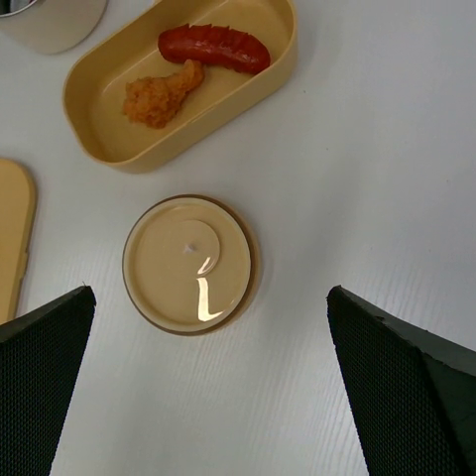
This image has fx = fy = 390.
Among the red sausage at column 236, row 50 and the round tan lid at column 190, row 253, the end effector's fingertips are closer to the round tan lid.
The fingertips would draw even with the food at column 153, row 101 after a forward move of eight inches.
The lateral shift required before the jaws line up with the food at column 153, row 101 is two inches to the left.
